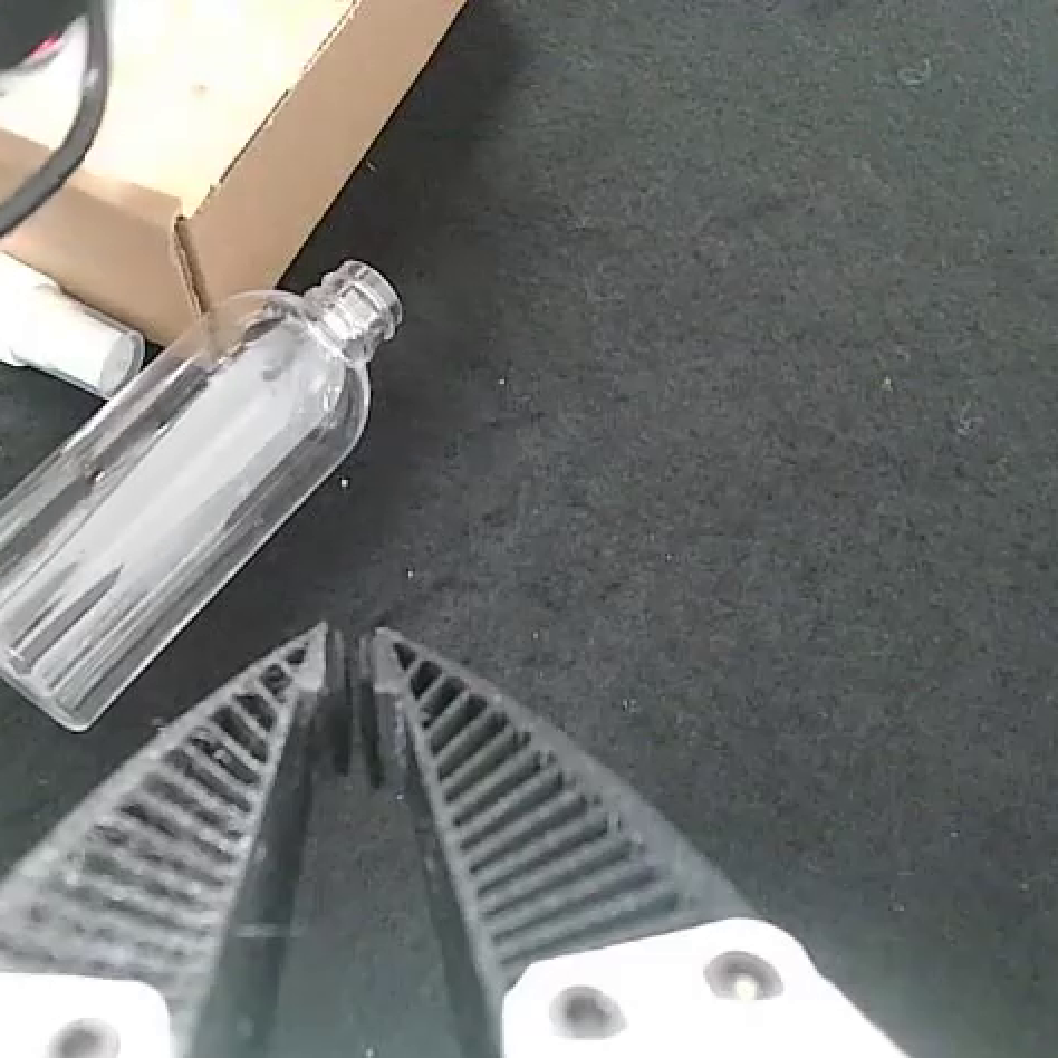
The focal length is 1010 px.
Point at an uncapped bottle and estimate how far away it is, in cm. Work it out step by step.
Position in the image: (150, 514)
Edges: (110, 399), (259, 548)
Span in pixels = √((259 - 110)² + (548 - 399)²) = 211 px
Real span ≈ 3.8 cm
Depth = focal length × real span / span in pixels = 1010 × 3.8 / 211 = 18.2 cm
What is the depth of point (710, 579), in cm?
20.5
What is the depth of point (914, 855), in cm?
18.4
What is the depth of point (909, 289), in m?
0.234
